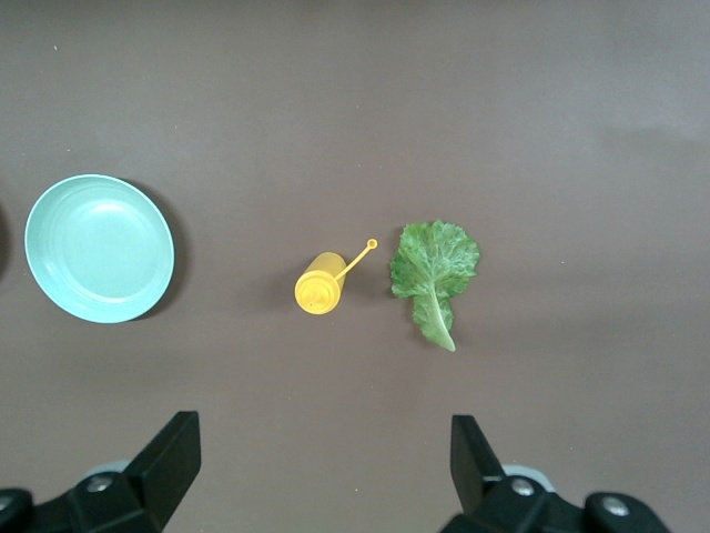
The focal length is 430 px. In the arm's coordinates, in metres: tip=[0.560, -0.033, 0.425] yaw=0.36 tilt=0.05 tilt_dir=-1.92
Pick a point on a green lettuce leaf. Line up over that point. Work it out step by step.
Green lettuce leaf: at (433, 268)
Spot straight below the gripper: (356, 265)
Gap right in the picture ≈ 0.101 m
Gap up in the picture ≈ -0.003 m
Picture right, in the arm's axes = (cos(yaw), sin(yaw)) = (cos(0.36), sin(0.36)) = (0.936, 0.352)
Picture up, in the arm's axes = (-sin(yaw), cos(yaw)) = (-0.352, 0.936)
Move = gap right · picture right + gap up · picture up = 0.101 · (0.936, 0.352) + (-0.003) · (-0.352, 0.936) = (0.096, 0.033) m
Goal = tip + move = (0.560, -0.033) + (0.096, 0.033) = (0.656, 0.000) m
Length of the move = √(0.096² + 0.033²) = 0.102 m
Lined up before moving (within 0.02 m)? 0.102 ≥ 0.02, so no
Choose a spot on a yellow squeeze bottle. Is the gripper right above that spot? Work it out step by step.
Yellow squeeze bottle: at (320, 283)
Spot straight below the gripper: (356, 265)
Gap right in the picture ≈ -0.033 m
Gap up in the picture ≈ 0.003 m
Picture right, in the arm's axes = (cos(yaw), sin(yaw)) = (cos(0.36), sin(0.36)) = (0.936, 0.352)
Picture up, in the arm's axes = (-sin(yaw), cos(yaw)) = (-0.352, 0.936)
Move = gap right · picture right + gap up · picture up = -0.033 · (0.936, 0.352) + 0.003 · (-0.352, 0.936) = (-0.032, -0.009) m
Goal = tip + move = (0.560, -0.033) + (-0.032, -0.009) = (0.528, -0.042) m
Length of the move = √((-0.032)² + (-0.009)²) = 0.033 m
Lined up (within 0.02 m)? 0.033 ≥ 0.02, so no
